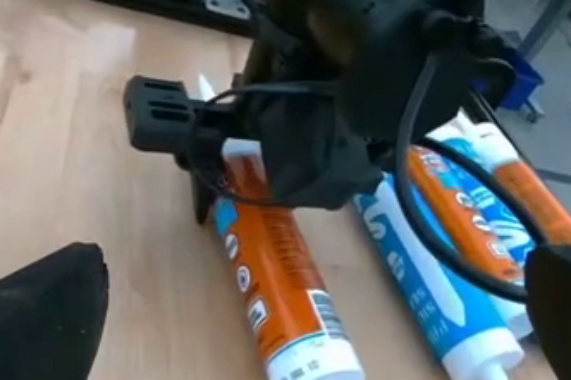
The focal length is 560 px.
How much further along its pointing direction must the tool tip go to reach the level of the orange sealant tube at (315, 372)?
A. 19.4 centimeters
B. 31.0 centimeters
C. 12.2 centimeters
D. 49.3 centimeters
C
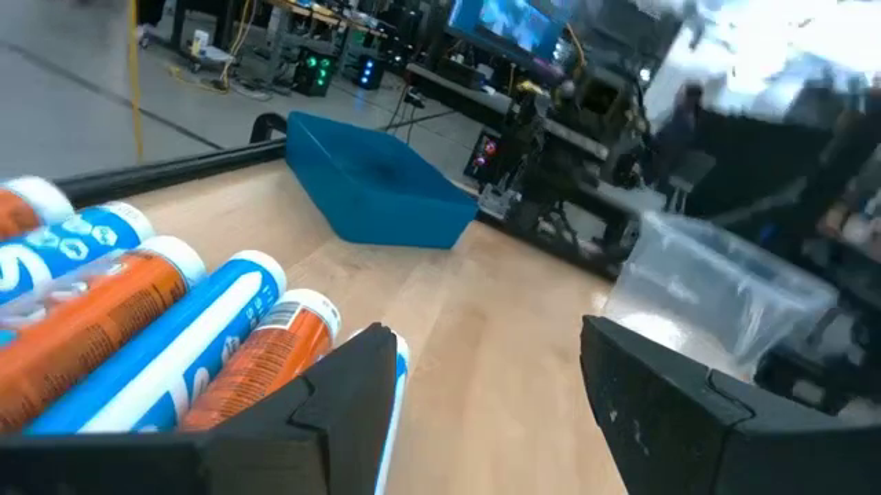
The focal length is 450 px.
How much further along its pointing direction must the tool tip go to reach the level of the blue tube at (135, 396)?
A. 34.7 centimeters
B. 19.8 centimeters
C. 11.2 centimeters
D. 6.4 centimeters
D
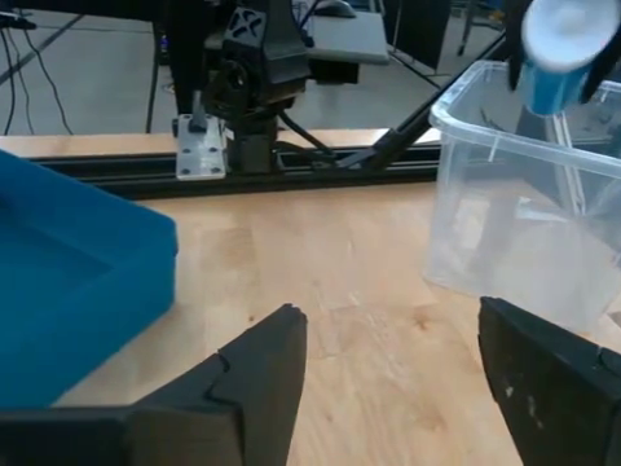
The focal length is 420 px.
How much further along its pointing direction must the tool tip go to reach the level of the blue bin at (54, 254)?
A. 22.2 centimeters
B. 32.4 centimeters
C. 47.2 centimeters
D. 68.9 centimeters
A
